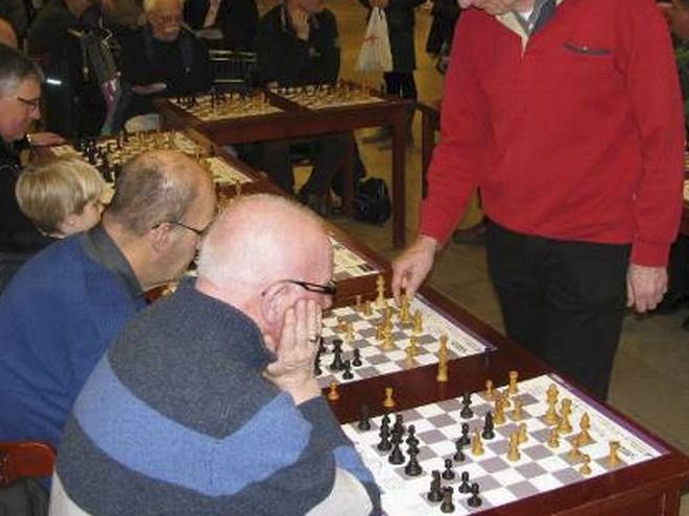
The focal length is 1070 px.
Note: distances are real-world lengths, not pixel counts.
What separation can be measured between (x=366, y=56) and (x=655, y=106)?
5.71 meters

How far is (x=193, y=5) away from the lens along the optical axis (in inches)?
304

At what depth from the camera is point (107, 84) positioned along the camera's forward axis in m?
6.30

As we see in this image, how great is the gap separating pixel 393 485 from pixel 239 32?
590cm

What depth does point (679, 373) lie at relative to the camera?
4.60 meters

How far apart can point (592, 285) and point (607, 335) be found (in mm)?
152

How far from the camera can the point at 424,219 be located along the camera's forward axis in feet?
9.67

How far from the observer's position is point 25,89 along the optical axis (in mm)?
3805

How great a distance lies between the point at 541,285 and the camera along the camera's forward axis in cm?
281

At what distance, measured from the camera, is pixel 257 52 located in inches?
266

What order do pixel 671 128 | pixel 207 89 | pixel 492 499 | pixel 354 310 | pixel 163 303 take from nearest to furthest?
pixel 163 303 < pixel 492 499 < pixel 671 128 < pixel 354 310 < pixel 207 89

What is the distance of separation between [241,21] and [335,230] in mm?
4286

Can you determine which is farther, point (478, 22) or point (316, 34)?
point (316, 34)

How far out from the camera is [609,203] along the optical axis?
8.73 feet

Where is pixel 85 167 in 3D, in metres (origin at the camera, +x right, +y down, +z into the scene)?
(-0.82, -0.29, 3.39)

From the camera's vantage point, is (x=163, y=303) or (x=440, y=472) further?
(x=440, y=472)

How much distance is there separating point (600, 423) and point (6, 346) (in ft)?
4.37

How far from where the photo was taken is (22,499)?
2030 millimetres

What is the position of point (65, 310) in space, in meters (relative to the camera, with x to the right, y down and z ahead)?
(-0.62, 0.12, 2.38)

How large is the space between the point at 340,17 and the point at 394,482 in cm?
1321

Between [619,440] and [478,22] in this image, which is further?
[478,22]

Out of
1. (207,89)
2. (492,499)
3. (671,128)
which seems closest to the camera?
(492,499)

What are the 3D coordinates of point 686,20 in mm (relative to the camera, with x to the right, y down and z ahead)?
(1729, -1203, 5395)
